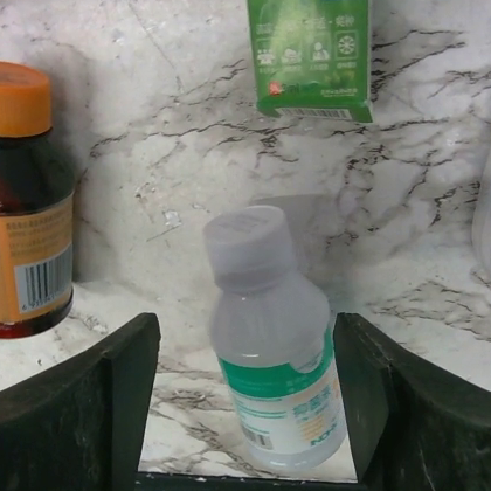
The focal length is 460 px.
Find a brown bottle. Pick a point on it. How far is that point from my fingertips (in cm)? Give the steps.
Where the fingertips would meet: at (246, 321), depth ≈ 14.9 cm
Brown bottle: at (4, 184), depth ≈ 15.1 cm
Forward = object depth - fingertip depth = 15.1 - 14.9 = 0.2 cm
Right of the fingertips ≈ -8.0 cm
Down from the fingertips ≈ -4.5 cm
Total distance = sqrt(forward^2 + right^2 + down^2) = sqrt(0.2^2 + (-8.0)^2 + (-4.5)^2) = 9.2 cm
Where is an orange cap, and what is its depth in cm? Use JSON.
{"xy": [1, 98], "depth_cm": 14.0}
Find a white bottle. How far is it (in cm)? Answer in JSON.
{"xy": [271, 324], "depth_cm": 14.3}
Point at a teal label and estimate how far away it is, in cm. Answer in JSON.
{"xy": [282, 380], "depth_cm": 14.7}
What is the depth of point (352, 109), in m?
0.131
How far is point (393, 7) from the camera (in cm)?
13.3
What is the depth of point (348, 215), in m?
0.169
